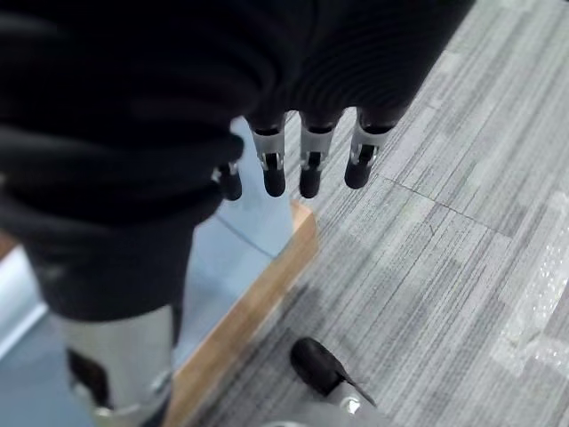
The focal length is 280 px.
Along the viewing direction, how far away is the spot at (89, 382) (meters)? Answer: Approximately 0.139 m.
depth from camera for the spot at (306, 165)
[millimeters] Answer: Approximately 193 mm.
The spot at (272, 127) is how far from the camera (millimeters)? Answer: Approximately 151 mm.
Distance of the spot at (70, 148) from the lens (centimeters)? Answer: Approximately 7.9 cm.
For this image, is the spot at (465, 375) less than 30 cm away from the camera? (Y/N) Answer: N.
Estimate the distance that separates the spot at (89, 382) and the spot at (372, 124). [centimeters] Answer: Approximately 17.8 cm.
